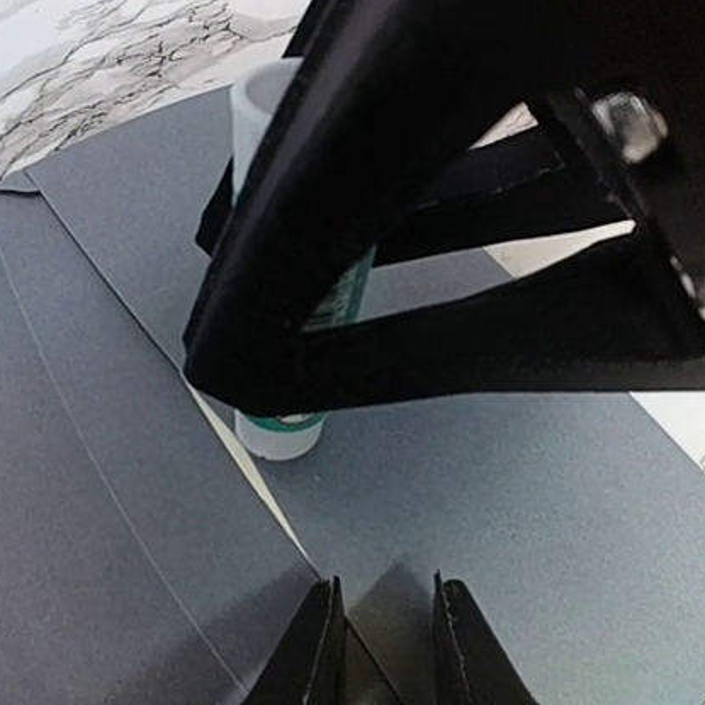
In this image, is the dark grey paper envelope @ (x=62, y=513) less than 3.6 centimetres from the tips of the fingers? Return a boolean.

false

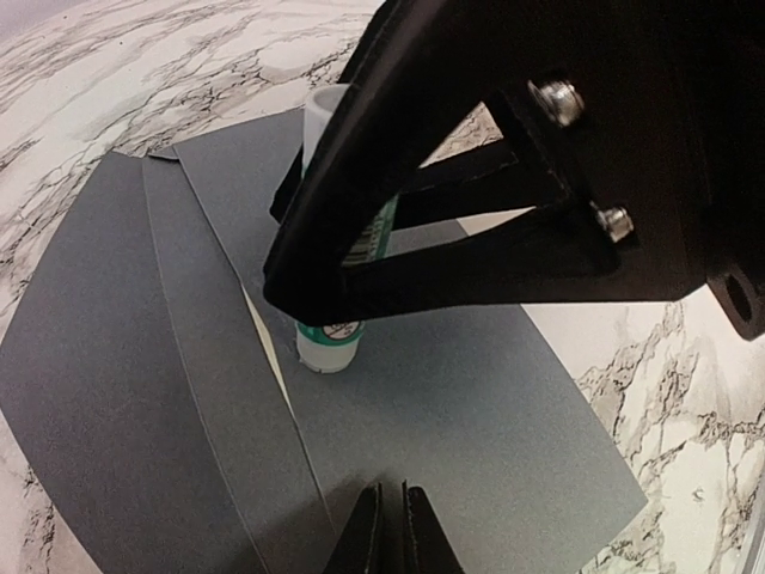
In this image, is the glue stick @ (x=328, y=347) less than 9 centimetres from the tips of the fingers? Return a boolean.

true

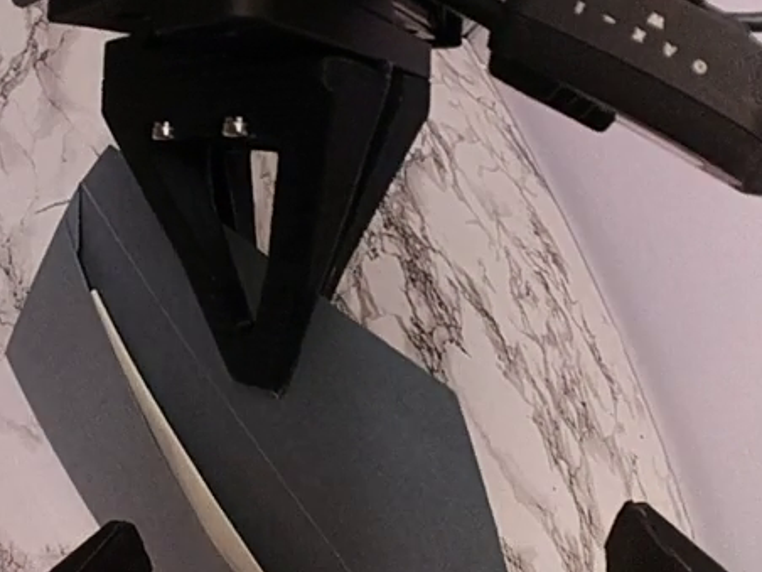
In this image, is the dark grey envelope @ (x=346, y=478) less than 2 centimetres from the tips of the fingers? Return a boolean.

false

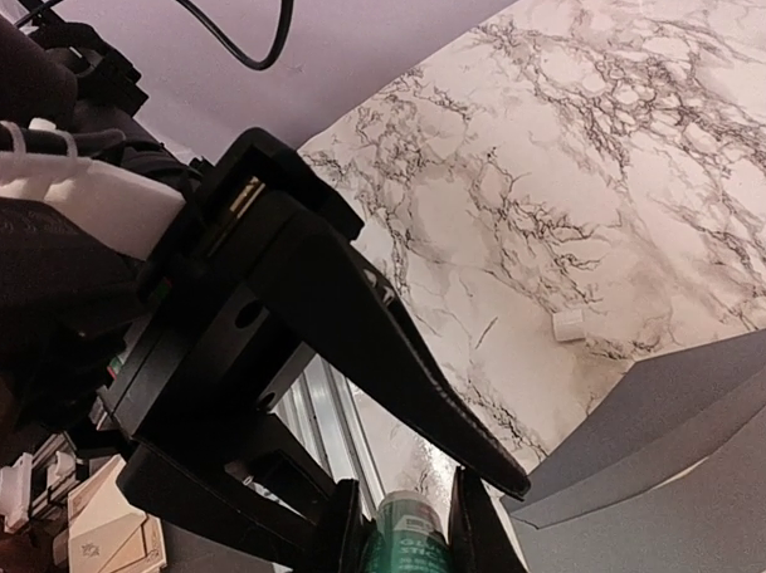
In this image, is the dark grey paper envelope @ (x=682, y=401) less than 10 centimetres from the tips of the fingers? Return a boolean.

false

